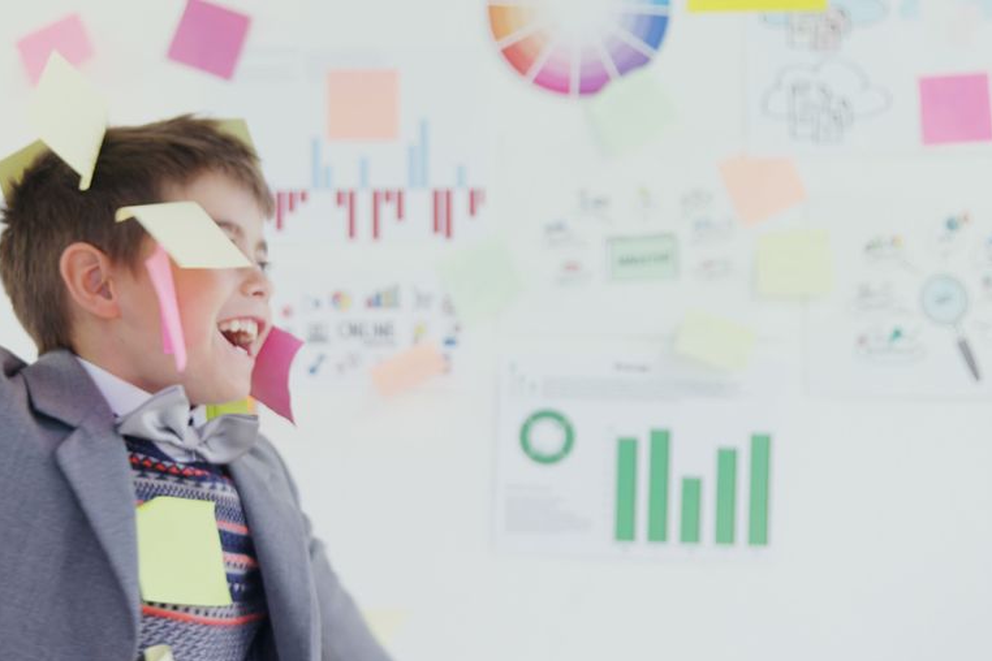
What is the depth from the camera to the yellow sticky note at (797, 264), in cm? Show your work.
Edges: (754, 264), (831, 264)
Real span parallel to the image plane: about 9.1 cm
Span in pixels = 831 - 754 = 77 px
Focal length: about 1250 px
Distance from the camera = focal length * real span / span in pixels = 1250 * 9.1 / 77 = 147.7 cm
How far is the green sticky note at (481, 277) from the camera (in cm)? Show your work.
Edges: (469, 244), (496, 318)
Real span parallel to the image plane: about 9.4 cm
Span in pixels = sqrt((496 - 469)^2 + (318 - 244)^2) = 79 px
Distance from the camera = focal length * real span / span in pixels = 1250 * 9.4 / 79 = 148.7 cm
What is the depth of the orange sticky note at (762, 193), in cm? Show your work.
Edges: (729, 198), (797, 169)
Real span parallel to the image plane: about 8.7 cm
Span in pixels = sqrt((797 - 729)^2 + (198 - 169)^2) = 74 px
Distance from the camera = focal length * real span / span in pixels = 1250 * 8.7 / 74 = 147.0 cm
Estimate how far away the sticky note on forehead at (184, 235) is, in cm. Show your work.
Edges: (116, 212), (253, 264)
Real span parallel to the image plane: about 9.8 cm
Span in pixels = sqrt((253 - 116)^2 + (264 - 212)^2) = 147 px
Distance from the camera = focal length * real span / span in pixels = 1250 * 9.8 / 147 = 83.3 cm
